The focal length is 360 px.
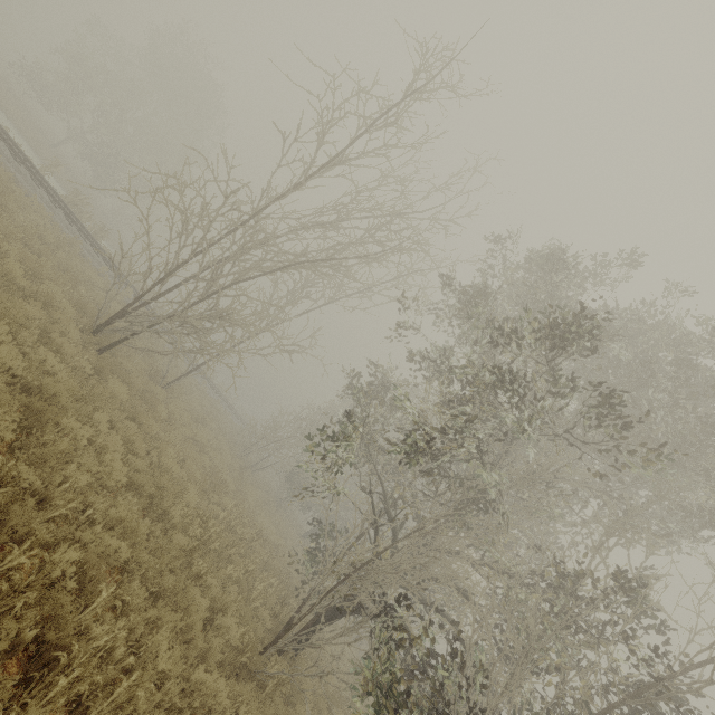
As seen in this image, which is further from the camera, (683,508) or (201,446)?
(201,446)

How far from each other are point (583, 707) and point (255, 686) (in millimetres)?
6329

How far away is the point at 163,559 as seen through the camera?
247 inches

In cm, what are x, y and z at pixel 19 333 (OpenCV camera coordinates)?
(-675, -48, 714)

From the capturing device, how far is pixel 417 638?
22.4ft

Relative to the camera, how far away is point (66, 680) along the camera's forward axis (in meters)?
3.31

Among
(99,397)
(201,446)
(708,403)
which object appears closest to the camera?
(99,397)

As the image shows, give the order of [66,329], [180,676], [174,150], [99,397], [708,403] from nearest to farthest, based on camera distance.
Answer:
1. [180,676]
2. [99,397]
3. [66,329]
4. [708,403]
5. [174,150]

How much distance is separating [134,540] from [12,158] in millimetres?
16989

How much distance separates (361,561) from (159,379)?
12132mm

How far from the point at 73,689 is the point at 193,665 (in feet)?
10.0

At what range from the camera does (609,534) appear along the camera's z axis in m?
8.50

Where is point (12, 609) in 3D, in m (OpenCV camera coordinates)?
(-3.30, 2.41, 3.42)

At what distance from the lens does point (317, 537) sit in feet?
45.4

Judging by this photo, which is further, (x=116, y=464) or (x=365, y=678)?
(x=365, y=678)

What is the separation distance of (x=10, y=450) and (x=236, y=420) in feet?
111

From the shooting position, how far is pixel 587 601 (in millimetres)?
7816

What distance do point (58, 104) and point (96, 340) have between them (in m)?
35.0

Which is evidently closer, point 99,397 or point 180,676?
point 180,676

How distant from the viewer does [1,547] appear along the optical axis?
14.0 feet

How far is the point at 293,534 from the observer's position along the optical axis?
24.3 meters

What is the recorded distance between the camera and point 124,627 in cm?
476
